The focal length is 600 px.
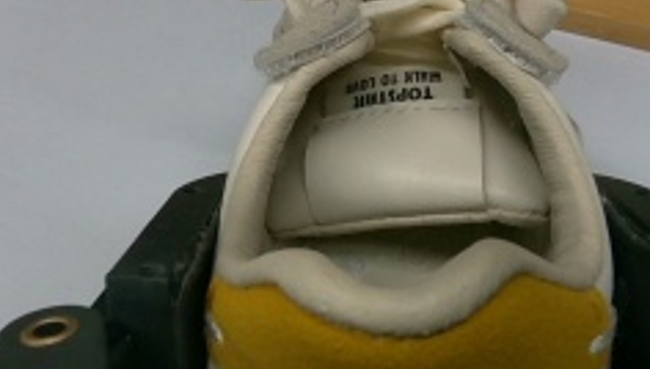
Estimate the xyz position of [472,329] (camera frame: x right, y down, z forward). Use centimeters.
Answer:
(1.5, 1.4, 5.9)

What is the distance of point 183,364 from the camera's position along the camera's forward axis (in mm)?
70

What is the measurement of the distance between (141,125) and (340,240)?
5.20 inches

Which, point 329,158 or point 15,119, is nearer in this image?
point 329,158

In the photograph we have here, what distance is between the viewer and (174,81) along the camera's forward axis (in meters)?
0.211

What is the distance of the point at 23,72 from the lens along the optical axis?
0.719 feet

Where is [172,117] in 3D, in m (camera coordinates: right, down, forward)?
(-0.050, -0.022, 0.200)

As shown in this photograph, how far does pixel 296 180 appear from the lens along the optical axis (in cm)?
8.7

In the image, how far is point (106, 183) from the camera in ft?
0.608

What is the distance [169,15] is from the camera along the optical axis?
0.767 ft

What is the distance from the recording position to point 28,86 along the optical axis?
0.214 m

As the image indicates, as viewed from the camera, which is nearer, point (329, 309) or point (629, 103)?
point (329, 309)

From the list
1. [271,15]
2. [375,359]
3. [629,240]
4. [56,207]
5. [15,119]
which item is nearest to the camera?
[375,359]

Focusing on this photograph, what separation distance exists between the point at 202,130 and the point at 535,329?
15.2cm

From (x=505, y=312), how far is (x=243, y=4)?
0.200m

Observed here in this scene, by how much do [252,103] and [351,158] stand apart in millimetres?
122

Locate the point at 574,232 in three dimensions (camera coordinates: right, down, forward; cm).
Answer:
(3.2, 0.6, 7.5)

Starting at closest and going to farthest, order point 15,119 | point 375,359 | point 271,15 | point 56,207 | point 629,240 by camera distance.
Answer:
point 375,359
point 629,240
point 56,207
point 15,119
point 271,15

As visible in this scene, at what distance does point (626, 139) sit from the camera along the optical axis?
0.594 feet

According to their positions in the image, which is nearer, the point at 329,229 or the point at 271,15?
the point at 329,229

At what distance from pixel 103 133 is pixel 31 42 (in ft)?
0.201

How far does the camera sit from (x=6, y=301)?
163 millimetres

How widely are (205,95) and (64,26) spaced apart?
0.072 meters
